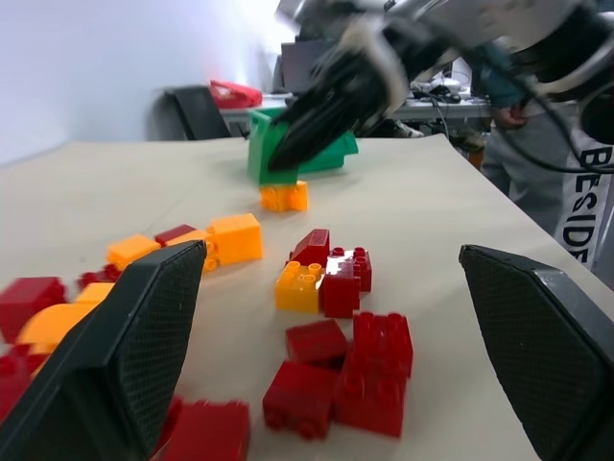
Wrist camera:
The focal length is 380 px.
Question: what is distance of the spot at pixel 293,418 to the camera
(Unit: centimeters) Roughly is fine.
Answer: 17 centimeters.

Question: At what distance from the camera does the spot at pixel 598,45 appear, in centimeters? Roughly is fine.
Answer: 26 centimeters.

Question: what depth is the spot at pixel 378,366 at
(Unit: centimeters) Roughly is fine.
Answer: 19 centimeters.

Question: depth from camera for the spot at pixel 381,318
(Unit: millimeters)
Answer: 221 millimeters.

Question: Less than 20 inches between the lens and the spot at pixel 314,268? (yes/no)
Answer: Yes.

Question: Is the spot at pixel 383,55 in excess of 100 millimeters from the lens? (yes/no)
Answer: Yes.

